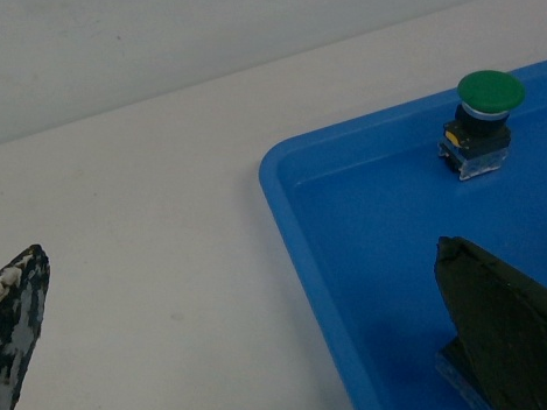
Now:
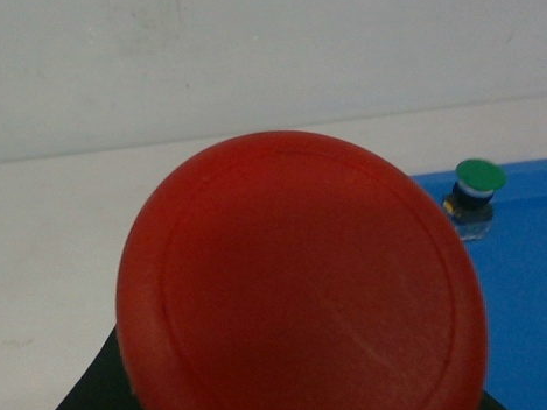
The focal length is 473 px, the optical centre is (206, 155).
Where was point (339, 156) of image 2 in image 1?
moved
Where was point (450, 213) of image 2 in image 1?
[456, 146]
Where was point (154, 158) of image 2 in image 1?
[94, 133]
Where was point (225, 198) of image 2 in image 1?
moved
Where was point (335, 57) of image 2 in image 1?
out of view
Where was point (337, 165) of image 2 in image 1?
moved
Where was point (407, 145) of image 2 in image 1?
[393, 66]
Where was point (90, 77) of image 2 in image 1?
out of view
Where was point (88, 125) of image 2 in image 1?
[11, 106]
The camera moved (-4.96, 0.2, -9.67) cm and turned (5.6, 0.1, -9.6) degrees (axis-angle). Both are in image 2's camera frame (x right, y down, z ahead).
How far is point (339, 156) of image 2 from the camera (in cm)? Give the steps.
In image 1: it moved, so can't triangulate
Depth by eye ≈ 7.2 cm
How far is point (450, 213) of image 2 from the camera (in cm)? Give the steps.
In image 1: (456, 146)
Lens distortion: small
Corrected for the turn = (456, 146) rotated by (-5.6, -0.1, 9.6) degrees = (451, 234)
Parallax in y = 234 − 213 = 21 px
Pixels from centre = 234 − 155 = 79 px
Depth = (focal length × move down − pixels from centre × move ahead) ÷ parallax = (473 × 0.2 − 79 × (-9.67)) ÷ 21 = (94.6 − (-763.93)) ÷ 21 = 858.53 ÷ 21 = 40.9 cm
